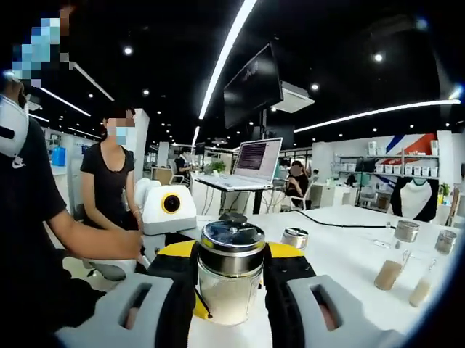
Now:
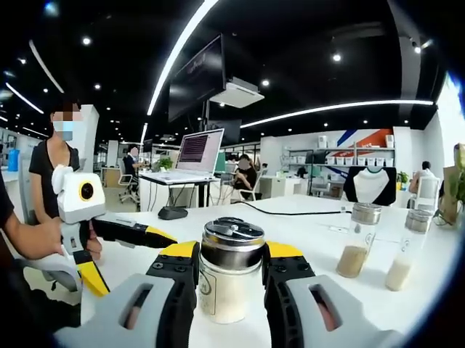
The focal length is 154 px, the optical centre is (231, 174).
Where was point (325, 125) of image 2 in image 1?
[374, 130]
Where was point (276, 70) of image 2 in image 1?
[323, 73]
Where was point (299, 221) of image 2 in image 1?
[348, 233]
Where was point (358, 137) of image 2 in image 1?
[406, 143]
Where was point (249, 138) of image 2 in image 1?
[301, 144]
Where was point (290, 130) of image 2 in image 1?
[341, 135]
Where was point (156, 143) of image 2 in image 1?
[208, 146]
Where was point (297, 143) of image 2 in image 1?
[348, 149]
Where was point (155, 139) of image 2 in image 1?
[207, 142]
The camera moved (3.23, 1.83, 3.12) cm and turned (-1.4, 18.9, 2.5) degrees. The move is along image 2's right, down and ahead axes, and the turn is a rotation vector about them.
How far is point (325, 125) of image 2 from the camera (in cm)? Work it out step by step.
Match in image 1: (374, 130)
Lens distortion: too large to triangulate
Depth: about 443.1 cm
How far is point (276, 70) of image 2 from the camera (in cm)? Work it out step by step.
Match in image 1: (323, 73)
Lens distortion: too large to triangulate
Depth: about 251.8 cm
